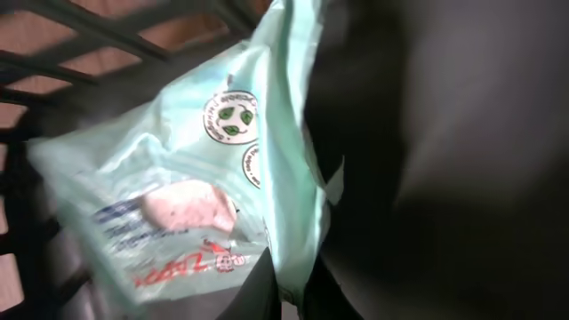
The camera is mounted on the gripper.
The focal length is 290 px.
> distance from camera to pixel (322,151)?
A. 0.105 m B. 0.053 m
A
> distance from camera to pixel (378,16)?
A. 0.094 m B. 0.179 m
A
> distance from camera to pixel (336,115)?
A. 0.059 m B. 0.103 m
B
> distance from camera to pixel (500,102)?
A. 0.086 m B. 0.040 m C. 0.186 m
A
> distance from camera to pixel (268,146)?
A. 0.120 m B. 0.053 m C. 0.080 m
C
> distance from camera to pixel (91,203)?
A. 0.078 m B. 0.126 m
B
